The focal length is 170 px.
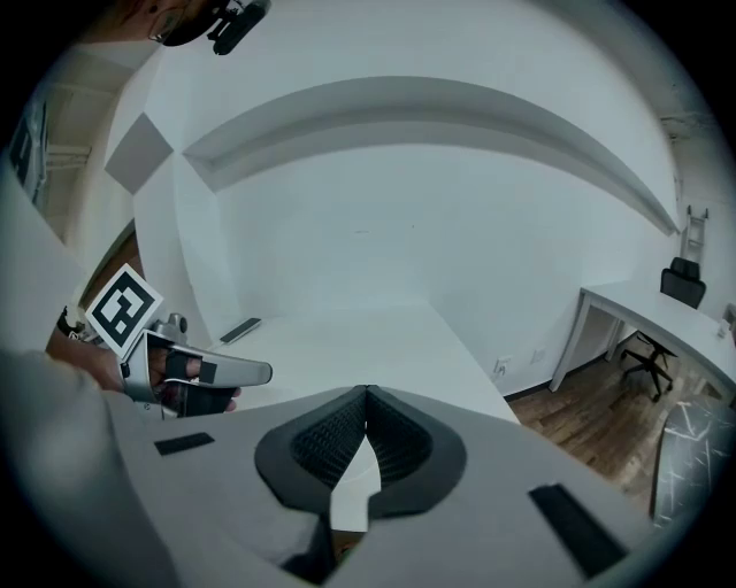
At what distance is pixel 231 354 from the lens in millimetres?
420

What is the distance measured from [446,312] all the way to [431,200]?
414 millimetres

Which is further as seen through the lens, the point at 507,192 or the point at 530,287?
the point at 530,287

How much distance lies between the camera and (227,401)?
129 millimetres

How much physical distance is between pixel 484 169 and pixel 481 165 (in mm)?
17

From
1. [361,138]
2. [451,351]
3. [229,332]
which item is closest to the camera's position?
[451,351]

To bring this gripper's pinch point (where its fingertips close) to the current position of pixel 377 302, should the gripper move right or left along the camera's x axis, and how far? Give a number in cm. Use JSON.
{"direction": "right", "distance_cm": 3.6}

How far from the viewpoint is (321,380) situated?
32.9 centimetres

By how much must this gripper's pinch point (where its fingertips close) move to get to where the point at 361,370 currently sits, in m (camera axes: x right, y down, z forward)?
(-0.011, 0.103, 0.244)

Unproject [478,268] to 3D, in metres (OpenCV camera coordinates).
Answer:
(0.406, -0.106, 0.582)

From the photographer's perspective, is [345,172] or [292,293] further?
[292,293]

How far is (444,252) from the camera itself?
1.862 feet

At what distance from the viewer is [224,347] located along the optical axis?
453 millimetres

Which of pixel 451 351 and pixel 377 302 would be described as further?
pixel 377 302

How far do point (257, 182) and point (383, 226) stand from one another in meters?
0.483

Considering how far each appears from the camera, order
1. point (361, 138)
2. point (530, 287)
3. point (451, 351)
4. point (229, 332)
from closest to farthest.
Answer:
point (451, 351), point (361, 138), point (229, 332), point (530, 287)

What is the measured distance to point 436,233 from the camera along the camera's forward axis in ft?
1.797

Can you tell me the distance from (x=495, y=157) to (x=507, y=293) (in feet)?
1.733

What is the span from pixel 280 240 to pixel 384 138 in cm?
49.3

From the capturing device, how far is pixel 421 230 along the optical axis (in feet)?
1.790

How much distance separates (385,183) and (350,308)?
0.452 meters

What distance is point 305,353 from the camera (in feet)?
1.383

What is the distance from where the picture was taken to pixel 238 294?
2.047 feet

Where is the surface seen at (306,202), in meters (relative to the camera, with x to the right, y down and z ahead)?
(-0.211, -0.313, 0.518)

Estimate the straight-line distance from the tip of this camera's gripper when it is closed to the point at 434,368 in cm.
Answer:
27.9

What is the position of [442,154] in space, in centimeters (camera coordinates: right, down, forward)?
(23.8, -47.0, 45.5)

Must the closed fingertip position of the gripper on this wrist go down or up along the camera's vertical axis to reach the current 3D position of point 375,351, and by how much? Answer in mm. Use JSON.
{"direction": "down", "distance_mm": 80}
